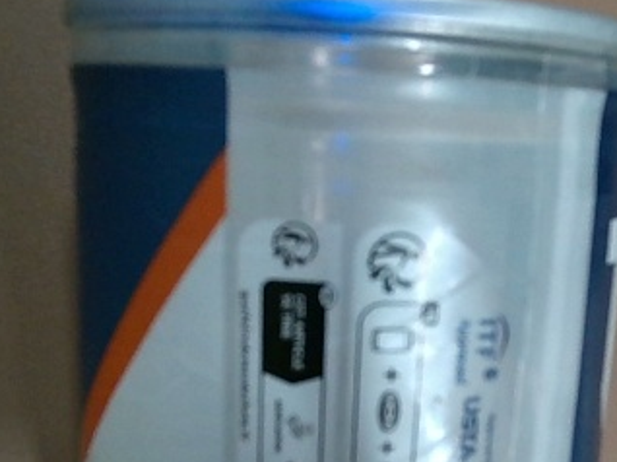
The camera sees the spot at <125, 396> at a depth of 88 mm.
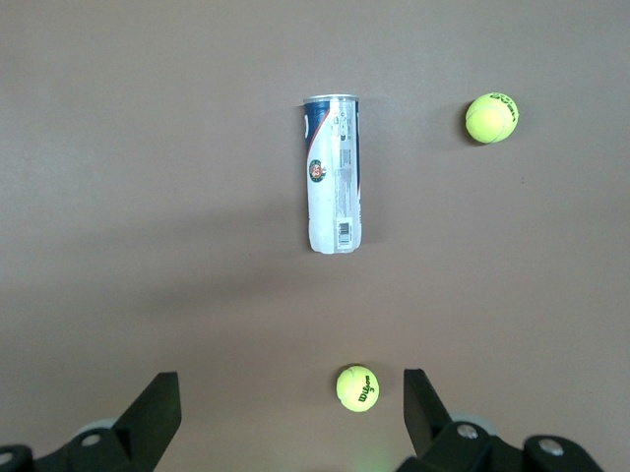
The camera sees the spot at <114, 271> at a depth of 595 mm.
